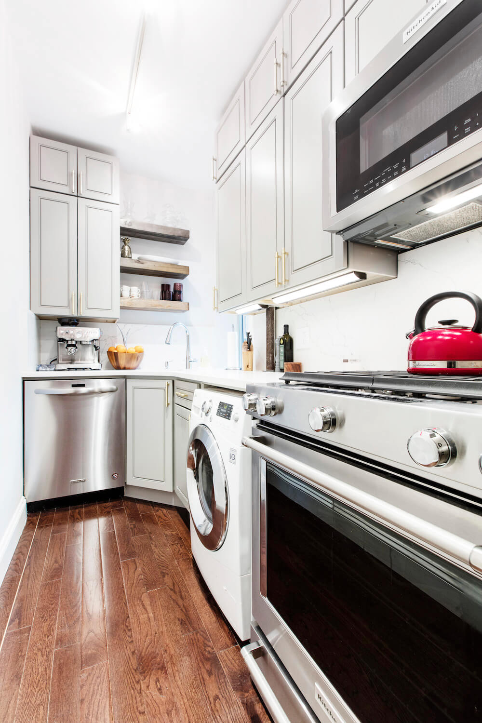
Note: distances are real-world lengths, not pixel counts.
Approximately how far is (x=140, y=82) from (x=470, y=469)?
9.00 ft

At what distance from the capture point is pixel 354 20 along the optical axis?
121 centimetres

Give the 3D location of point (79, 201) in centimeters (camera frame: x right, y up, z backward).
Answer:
(-129, 127, -271)

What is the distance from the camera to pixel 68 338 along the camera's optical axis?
265 centimetres

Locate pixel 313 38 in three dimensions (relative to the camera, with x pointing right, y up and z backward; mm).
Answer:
(303, 1351, -1424)

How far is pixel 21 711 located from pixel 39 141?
10.6ft

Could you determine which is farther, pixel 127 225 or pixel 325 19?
pixel 127 225

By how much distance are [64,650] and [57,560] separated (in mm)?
615

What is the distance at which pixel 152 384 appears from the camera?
2400mm

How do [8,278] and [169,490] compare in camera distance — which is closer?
[8,278]

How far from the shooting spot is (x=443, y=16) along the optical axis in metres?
0.83

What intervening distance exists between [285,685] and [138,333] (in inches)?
109

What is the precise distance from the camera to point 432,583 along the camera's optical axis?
0.52 metres

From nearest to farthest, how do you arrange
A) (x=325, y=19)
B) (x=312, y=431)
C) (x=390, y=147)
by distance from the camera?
1. (x=312, y=431)
2. (x=390, y=147)
3. (x=325, y=19)

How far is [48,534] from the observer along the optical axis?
1.96 metres

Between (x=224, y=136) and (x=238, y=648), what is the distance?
2749mm

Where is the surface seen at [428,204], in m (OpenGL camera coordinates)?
(0.55, 0.46, -1.00)

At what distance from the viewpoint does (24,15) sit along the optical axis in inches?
69.9

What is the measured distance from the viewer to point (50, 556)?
1727mm

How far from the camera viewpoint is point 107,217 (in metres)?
2.81

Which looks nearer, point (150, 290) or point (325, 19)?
point (325, 19)

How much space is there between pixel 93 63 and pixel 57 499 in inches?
110

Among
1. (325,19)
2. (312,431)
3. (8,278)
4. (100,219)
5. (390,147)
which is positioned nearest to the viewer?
(312,431)
